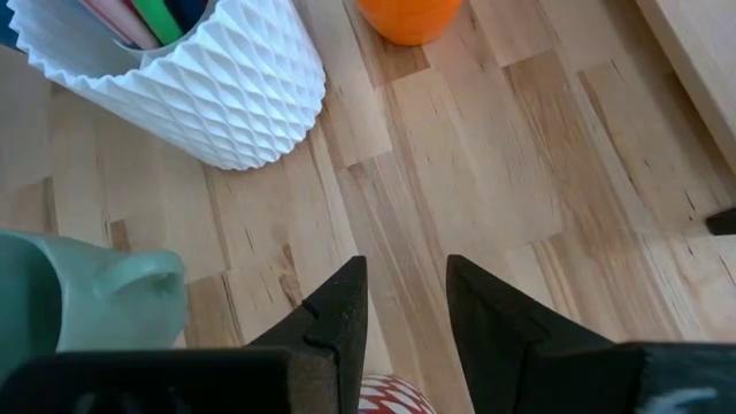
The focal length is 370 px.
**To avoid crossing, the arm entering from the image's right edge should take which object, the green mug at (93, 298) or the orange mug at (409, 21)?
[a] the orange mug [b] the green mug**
[a] the orange mug

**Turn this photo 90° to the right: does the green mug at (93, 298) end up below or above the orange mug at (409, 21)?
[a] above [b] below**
[a] above

